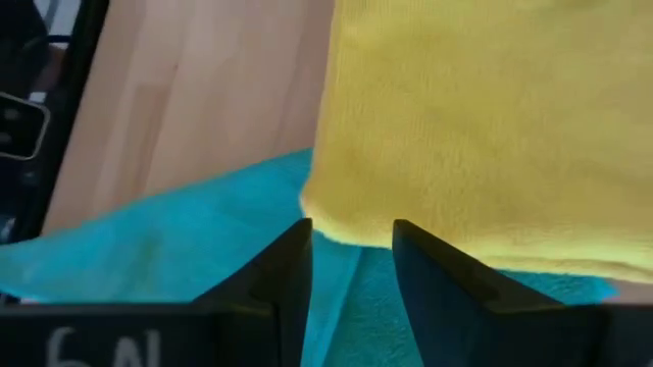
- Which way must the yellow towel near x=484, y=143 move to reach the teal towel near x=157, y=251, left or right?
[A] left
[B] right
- [A] left
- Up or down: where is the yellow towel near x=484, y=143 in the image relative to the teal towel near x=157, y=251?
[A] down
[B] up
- [B] up
